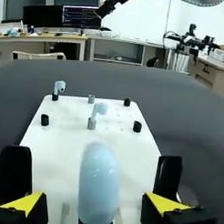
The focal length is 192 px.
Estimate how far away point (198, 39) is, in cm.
170.8
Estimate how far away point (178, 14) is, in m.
2.313
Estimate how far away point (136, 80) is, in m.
0.495
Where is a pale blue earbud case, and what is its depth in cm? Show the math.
Position in the image: (98, 178)
Edge pixels: (78, 184), (119, 186)
Span in the image = √((119 - 78)² + (186 - 184)²) = 41 px
Real span ≈ 2.2 cm
Depth = focal length · real span / span in the image = 192 · 2.2 / 41 = 10.3 cm
